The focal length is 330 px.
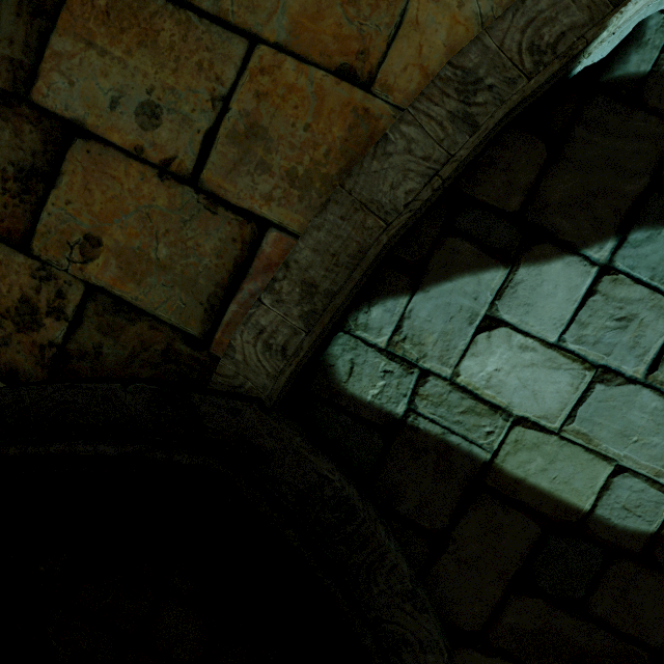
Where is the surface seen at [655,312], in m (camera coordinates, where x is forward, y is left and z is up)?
(1.53, -1.49, 0.09)

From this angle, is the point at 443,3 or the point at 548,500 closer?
the point at 443,3

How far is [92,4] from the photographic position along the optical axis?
1522mm

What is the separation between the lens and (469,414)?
5.38ft

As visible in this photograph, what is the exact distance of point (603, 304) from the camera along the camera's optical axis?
1543 millimetres

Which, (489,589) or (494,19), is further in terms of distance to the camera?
(489,589)

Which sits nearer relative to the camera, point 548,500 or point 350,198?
point 350,198

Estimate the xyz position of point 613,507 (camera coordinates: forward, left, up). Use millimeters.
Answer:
(1623, -1377, -860)

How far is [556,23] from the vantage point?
1379 mm

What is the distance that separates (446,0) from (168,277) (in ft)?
5.69

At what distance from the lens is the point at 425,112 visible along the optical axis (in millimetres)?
1443

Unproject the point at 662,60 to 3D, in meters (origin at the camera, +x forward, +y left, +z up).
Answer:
(1.44, -1.44, 1.18)

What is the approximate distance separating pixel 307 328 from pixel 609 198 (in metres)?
1.49

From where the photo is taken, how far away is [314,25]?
4.80 feet

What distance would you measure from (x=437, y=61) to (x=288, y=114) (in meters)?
0.68

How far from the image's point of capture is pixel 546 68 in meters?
1.38

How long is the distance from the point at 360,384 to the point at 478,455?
2.24ft

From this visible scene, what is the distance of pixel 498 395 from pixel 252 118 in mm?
1738

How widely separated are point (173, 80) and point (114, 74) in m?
0.29

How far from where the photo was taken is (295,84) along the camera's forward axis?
4.89 feet

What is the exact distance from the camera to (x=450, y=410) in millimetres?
1640
